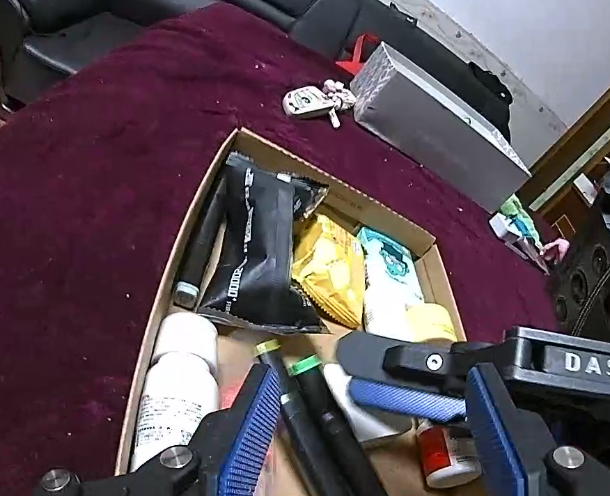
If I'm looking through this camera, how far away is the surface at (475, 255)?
511 millimeters
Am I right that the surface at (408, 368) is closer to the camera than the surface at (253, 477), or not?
No
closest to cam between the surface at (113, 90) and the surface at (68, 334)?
The surface at (68, 334)
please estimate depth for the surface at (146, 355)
156 millimeters
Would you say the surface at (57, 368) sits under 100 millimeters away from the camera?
No
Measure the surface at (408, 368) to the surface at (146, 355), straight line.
99 millimeters
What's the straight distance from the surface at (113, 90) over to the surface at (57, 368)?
229 millimeters
